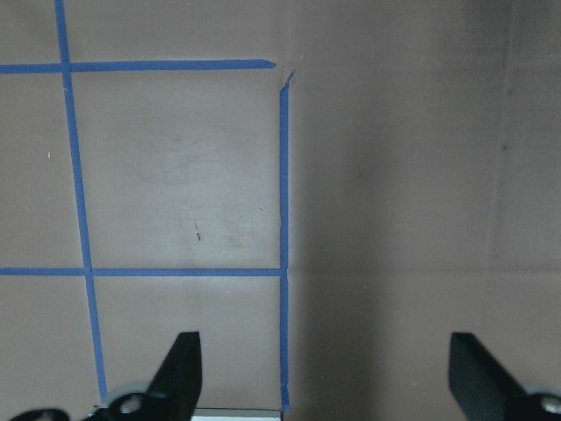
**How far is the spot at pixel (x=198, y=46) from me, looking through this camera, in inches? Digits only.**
17.2

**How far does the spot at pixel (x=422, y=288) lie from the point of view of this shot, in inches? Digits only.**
19.2

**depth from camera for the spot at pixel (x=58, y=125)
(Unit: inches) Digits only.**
18.0

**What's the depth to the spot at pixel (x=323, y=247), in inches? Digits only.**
18.9

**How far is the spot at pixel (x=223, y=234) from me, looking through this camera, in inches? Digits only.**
18.9

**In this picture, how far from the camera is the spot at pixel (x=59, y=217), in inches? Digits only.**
18.9

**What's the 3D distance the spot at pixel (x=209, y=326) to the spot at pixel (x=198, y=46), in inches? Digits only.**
13.0

